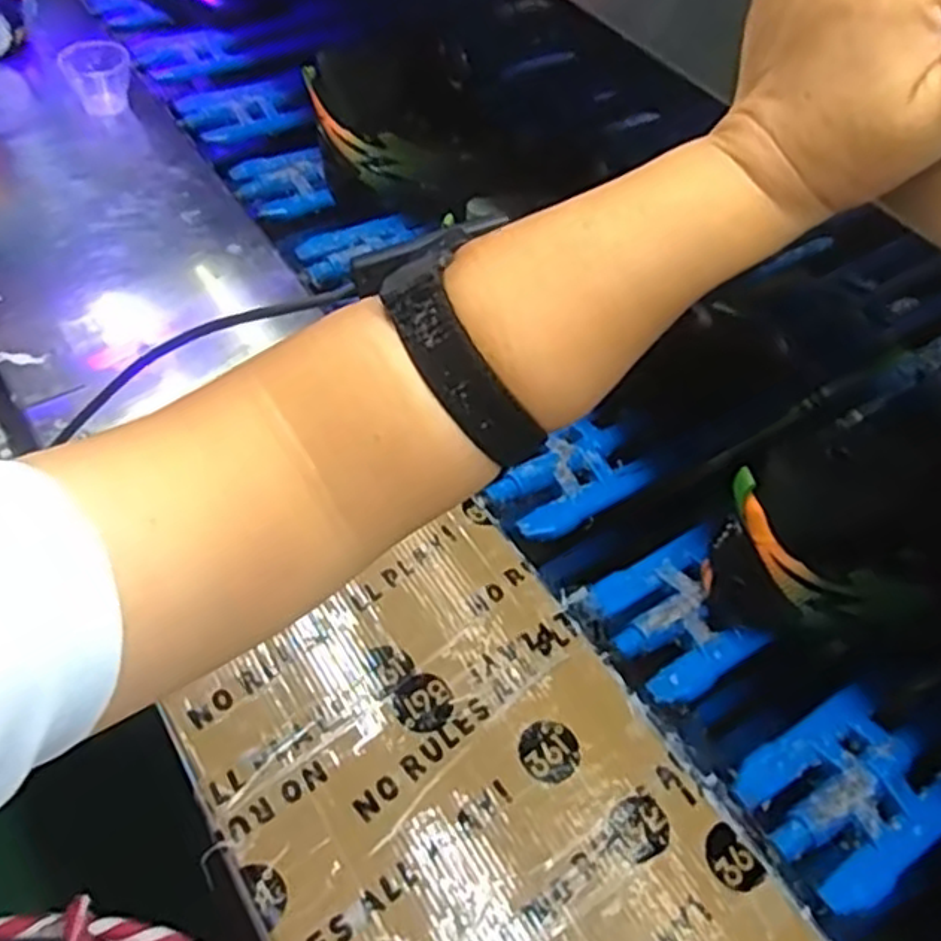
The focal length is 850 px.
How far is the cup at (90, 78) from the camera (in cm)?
83.9
